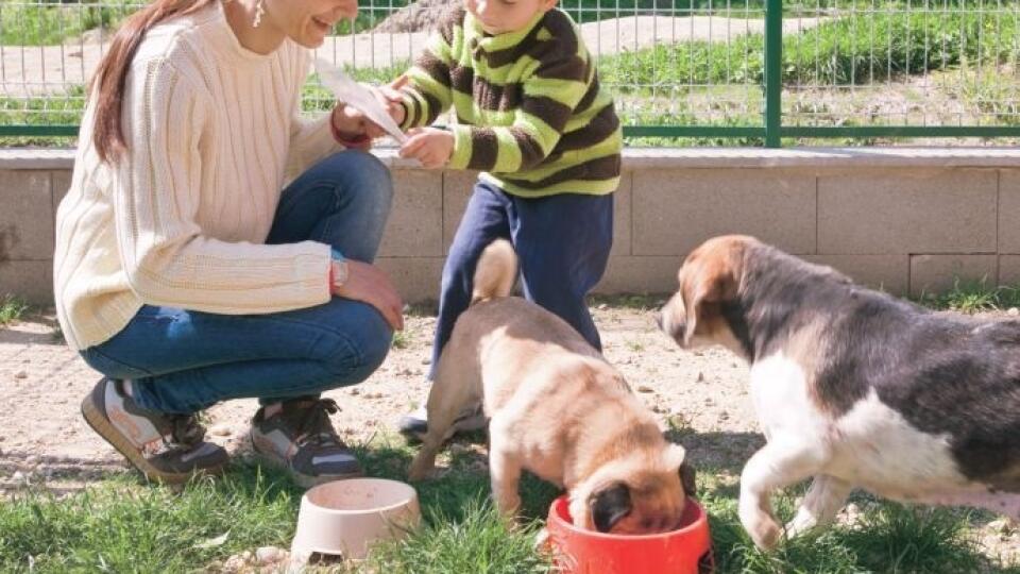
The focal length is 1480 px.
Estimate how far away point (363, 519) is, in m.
4.070
